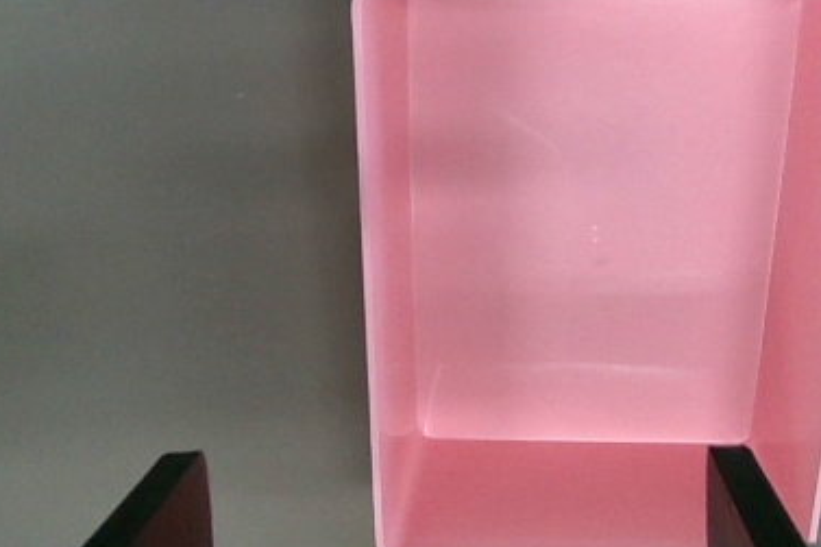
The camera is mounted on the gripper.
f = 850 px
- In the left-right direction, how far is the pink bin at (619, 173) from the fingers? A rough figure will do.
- 8 centimetres to the right.
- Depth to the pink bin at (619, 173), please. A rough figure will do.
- 50 centimetres.
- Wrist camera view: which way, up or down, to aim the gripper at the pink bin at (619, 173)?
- Up.
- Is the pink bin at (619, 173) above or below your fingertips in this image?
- Above.
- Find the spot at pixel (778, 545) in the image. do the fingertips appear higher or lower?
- Higher.
